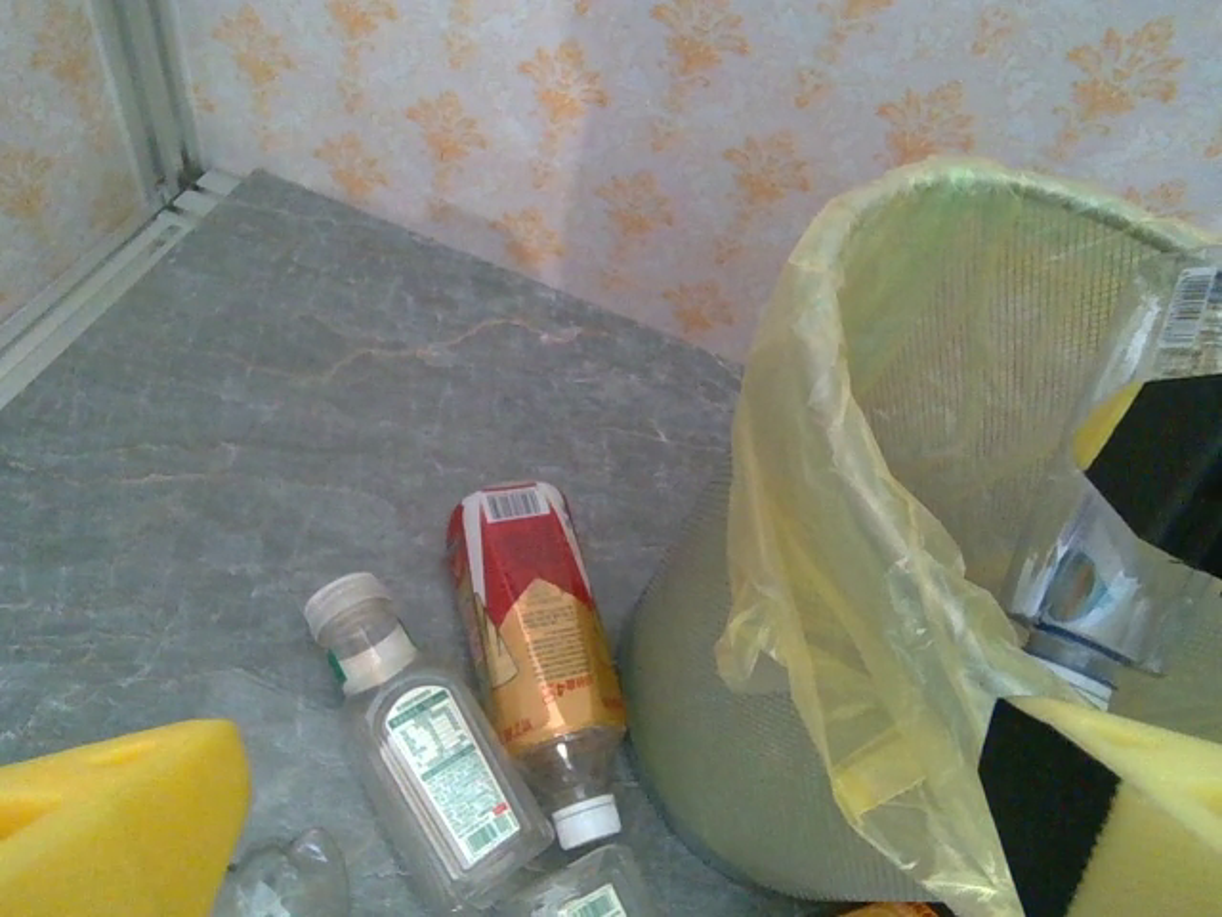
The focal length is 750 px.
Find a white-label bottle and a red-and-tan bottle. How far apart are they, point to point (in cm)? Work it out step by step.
White-label bottle: at (430, 755), depth ≈ 33.2 cm
Red-and-tan bottle: at (526, 633), depth ≈ 37.0 cm
Gap across the image ≈ 6.0 cm
Depth gap = 37.0 − 33.2 = 3.8 cm
Distance = √(gap across the image² + depth gap²) = √(6.0² + 3.8²) = 7.1 cm
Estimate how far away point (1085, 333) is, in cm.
34.0
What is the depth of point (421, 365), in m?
0.524
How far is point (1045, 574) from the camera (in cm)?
27.3
